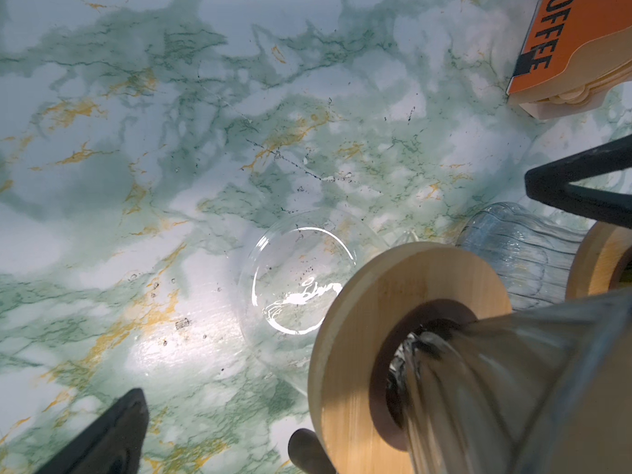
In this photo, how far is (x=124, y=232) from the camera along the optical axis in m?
0.180

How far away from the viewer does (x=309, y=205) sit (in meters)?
0.230

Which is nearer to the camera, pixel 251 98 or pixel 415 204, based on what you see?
pixel 251 98

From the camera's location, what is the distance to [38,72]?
15.1cm

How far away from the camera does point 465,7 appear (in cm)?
26.3

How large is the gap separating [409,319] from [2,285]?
0.212 meters

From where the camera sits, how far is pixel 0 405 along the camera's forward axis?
16.6 cm

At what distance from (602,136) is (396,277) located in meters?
0.411

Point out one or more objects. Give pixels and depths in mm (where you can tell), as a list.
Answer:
- wooden collar (364, 353): 116 mm
- clear glass vessel (293, 278)
- coffee filter (615, 439)
- orange filter pack (597, 36): 247 mm

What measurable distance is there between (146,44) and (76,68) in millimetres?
40

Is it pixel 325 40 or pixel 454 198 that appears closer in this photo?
pixel 325 40

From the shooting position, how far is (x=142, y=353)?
0.195m

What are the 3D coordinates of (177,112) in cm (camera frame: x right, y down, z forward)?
(-8.6, -7.3, 18.2)

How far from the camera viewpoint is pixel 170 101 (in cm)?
18.0

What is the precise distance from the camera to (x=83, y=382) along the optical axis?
18.2cm

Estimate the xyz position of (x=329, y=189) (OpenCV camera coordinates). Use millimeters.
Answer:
(9, -34, 235)

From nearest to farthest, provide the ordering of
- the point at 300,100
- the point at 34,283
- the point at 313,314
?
the point at 34,283, the point at 300,100, the point at 313,314

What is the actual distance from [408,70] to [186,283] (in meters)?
0.227
